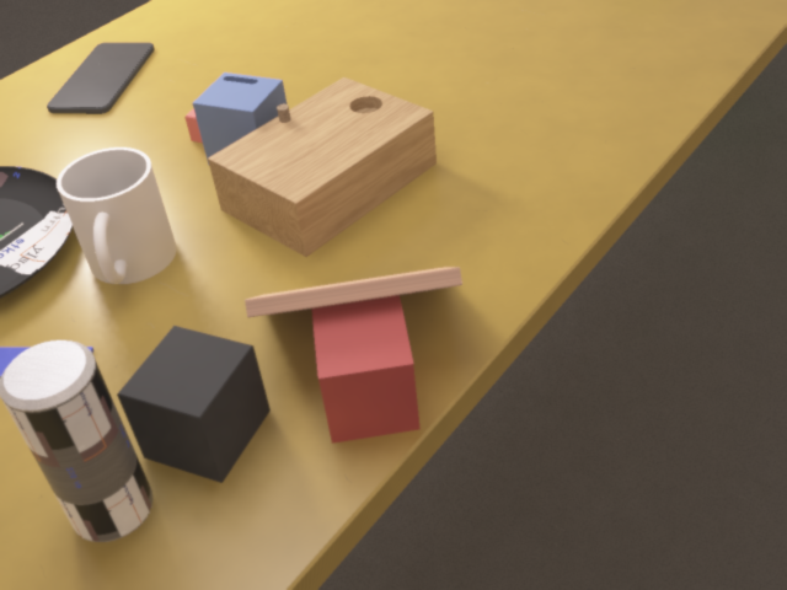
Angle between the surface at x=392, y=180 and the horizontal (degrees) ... 90
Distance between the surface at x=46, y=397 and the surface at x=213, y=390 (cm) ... 11
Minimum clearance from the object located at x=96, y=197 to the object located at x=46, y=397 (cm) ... 17
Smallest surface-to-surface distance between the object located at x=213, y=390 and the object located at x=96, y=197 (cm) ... 12
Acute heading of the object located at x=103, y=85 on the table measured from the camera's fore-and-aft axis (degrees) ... 14
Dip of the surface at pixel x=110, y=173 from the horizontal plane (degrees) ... 90
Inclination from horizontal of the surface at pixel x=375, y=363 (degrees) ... 2
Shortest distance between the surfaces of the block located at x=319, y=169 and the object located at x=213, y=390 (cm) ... 16
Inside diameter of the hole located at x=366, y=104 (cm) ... 3
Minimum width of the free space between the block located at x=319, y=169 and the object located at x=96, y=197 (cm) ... 5
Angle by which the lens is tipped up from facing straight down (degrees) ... 48
